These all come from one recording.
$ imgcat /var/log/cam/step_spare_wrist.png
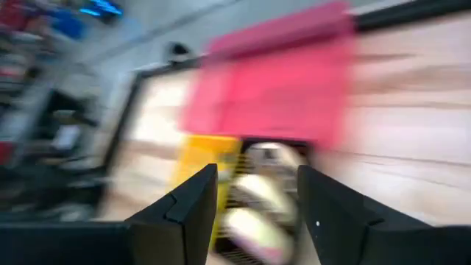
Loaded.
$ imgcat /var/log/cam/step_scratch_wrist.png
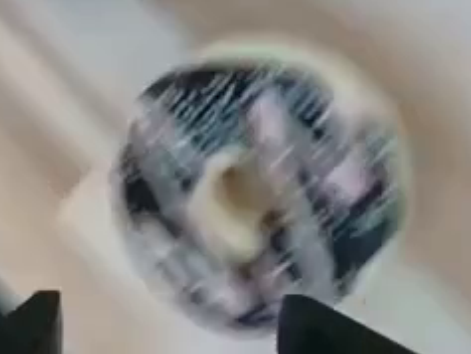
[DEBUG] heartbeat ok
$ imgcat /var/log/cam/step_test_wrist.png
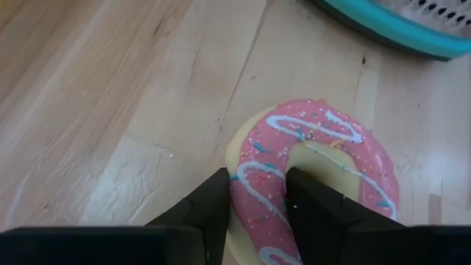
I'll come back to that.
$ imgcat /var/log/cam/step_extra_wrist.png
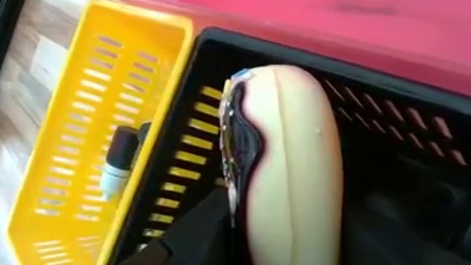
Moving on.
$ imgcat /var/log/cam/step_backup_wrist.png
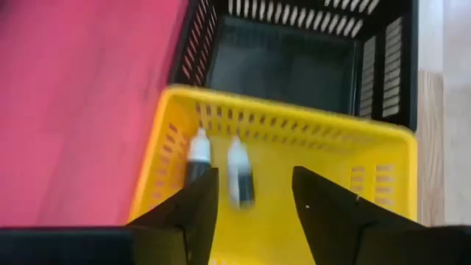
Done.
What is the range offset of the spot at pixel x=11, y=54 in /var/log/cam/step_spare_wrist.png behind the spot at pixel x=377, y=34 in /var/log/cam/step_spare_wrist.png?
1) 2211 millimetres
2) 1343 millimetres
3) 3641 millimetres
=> 3
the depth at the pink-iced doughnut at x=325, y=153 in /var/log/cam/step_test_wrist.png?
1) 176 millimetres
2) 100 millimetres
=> 2
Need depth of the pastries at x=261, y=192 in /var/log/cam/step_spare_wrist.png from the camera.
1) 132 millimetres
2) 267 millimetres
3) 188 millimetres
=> 2
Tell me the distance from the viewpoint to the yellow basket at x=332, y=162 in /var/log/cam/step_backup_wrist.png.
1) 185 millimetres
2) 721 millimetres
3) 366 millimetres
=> 1
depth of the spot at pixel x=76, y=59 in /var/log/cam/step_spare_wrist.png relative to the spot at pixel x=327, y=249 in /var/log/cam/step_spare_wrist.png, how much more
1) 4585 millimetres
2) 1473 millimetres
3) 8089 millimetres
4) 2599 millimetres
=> 1
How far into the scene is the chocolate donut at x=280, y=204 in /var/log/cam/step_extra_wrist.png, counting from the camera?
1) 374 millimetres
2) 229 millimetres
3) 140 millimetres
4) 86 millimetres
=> 4
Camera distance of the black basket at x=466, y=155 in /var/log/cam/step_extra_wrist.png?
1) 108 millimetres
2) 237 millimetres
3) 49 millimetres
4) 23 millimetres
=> 1
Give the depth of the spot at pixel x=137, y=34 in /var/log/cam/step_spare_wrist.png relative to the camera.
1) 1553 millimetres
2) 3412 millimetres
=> 2
